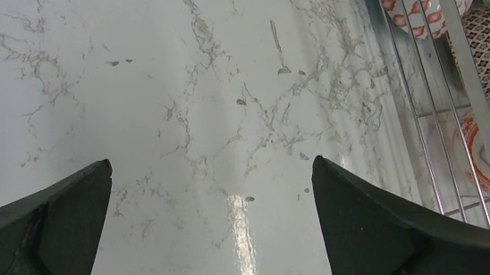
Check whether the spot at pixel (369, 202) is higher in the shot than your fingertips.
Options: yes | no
no
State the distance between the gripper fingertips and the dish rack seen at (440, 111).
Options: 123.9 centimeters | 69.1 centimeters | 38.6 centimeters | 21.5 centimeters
38.6 centimeters
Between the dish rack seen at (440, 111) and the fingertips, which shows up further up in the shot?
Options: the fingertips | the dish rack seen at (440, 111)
the dish rack seen at (440, 111)
